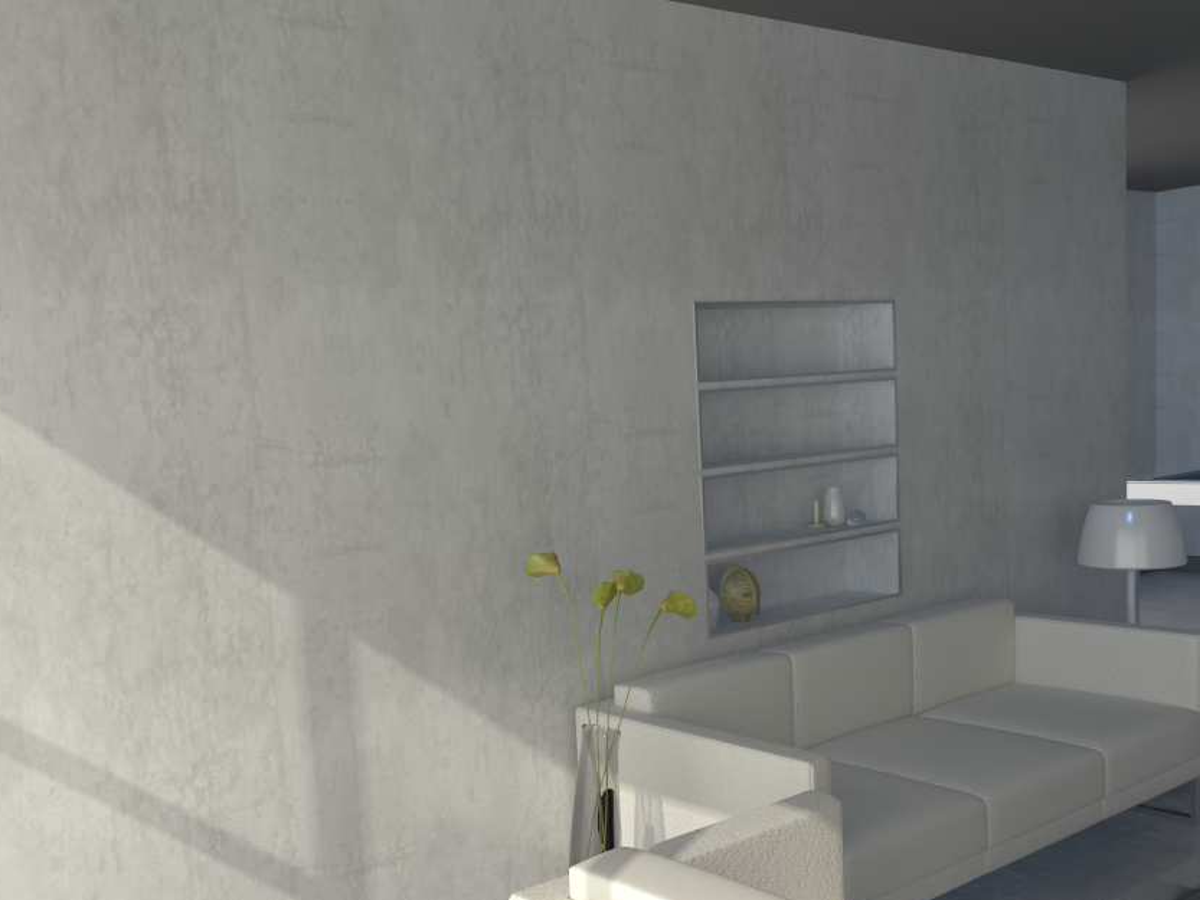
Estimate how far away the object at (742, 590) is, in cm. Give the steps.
Endpoints: (739, 565), (739, 622)
True span ≈ 17.6 cm
Span in pixels = 622 − 565 = 57 px
Focal length ≈ 1280 px
Depth = focal length × true span ÷ span in pixels = 1280 × 17.6 ÷ 57 = 395.2 cm
